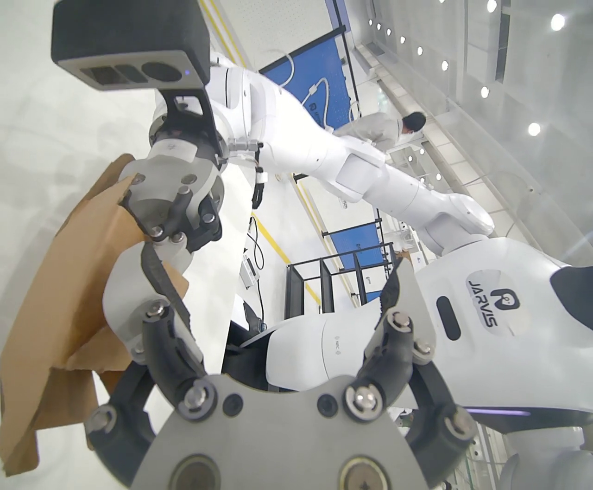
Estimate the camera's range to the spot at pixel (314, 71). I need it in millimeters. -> Approximately 2326 millimeters.
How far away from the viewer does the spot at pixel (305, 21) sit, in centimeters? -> 203.2 centimeters or so.
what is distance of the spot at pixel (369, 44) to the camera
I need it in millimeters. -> The spot at pixel (369, 44) sits about 5244 millimeters away.
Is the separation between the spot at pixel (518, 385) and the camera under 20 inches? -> yes
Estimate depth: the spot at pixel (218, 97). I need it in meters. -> Somewhere near 0.222 meters.
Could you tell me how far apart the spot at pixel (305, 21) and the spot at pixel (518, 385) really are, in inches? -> ~117.5 inches
